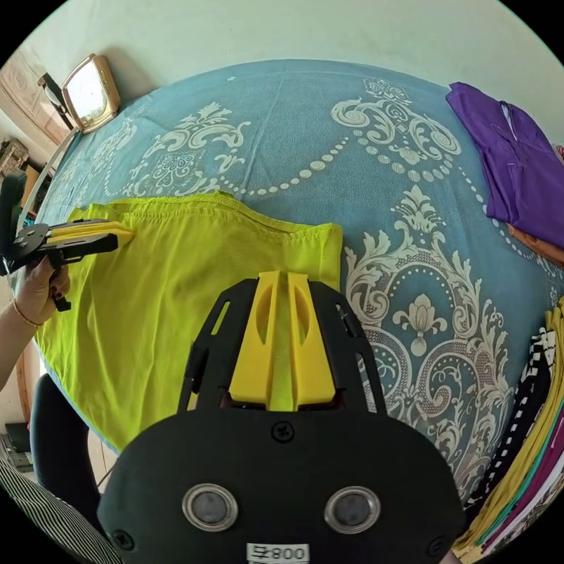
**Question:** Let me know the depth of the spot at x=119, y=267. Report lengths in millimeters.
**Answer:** 289 millimeters.

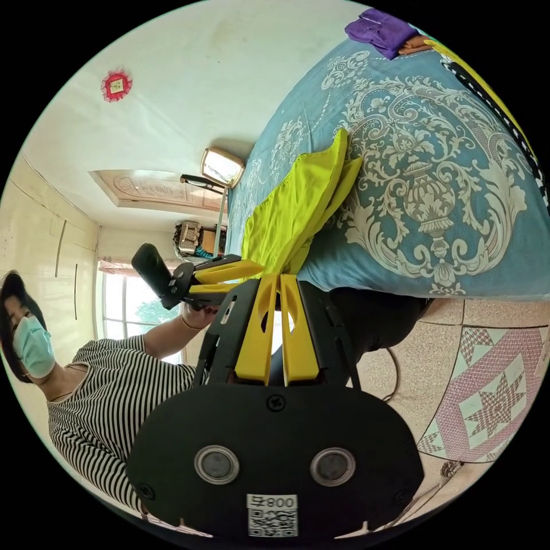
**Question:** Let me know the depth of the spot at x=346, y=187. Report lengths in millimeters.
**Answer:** 280 millimeters.

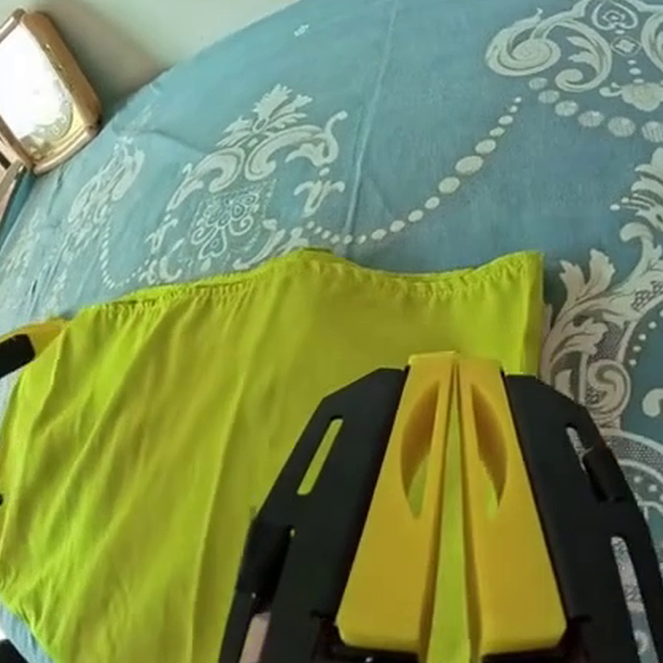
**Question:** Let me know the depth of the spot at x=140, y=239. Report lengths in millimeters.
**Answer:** 673 millimeters.

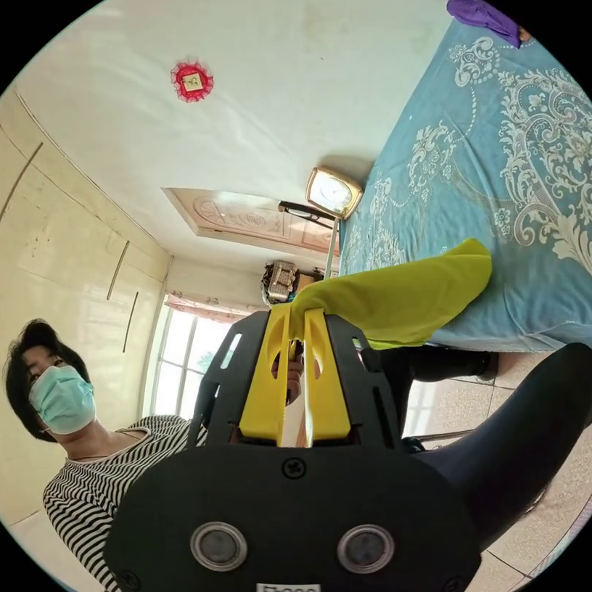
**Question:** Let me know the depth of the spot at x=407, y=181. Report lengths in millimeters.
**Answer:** 786 millimeters.

